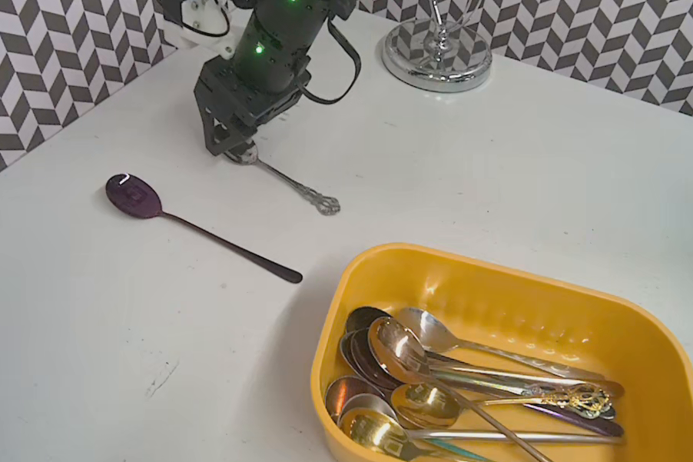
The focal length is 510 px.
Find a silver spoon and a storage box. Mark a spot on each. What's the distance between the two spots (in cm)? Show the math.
Silver spoon: pixel (325, 204), depth ≈ 51.1 cm
Storage box: pixel (551, 320), depth ≈ 40.7 cm
Gap across the image ≈ 19.2 cm
Depth gap = 51.1 - 40.7 = 10.4 cm
Total distance = √(gap across the image² + depth gap²) = √(19.2² + 10.4²) = 21.8 cm
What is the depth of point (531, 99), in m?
0.643
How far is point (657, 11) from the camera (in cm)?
65.3
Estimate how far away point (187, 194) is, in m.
0.522
